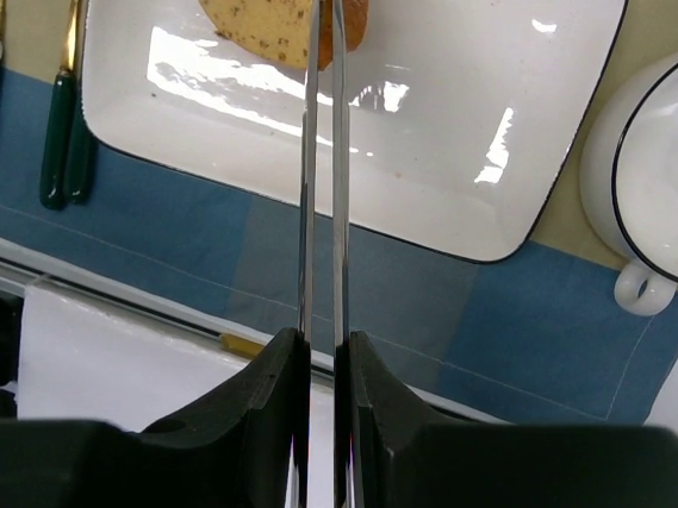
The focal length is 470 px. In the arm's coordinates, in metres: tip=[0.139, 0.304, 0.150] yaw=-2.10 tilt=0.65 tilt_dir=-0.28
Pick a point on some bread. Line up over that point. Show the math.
Bread: pixel (272, 29)
Where the gripper would land: (374, 262)
Gap right in the picture ≈ -0.048 m
Gap up in the picture ≈ 0.119 m
Picture right, in the arm's axes = (cos(yaw), sin(yaw)) = (cos(-2.10), sin(-2.10)) = (-0.505, -0.863)
Picture up, in the arm's axes = (-sin(yaw), cos(yaw)) = (0.863, -0.505)
Move = gap right × picture right + gap up × picture up = -0.048 × (-0.505, -0.863) + 0.119 × (0.863, -0.505) = (0.127, -0.019) m
Target = tip + move = (0.139, 0.304) + (0.127, -0.019) = (0.266, 0.285) m
Distance to move = √(0.127² + (-0.019)²) = 0.128 m
Lined up before moving (within 0.02 m)? 0.128 ≥ 0.02, so no
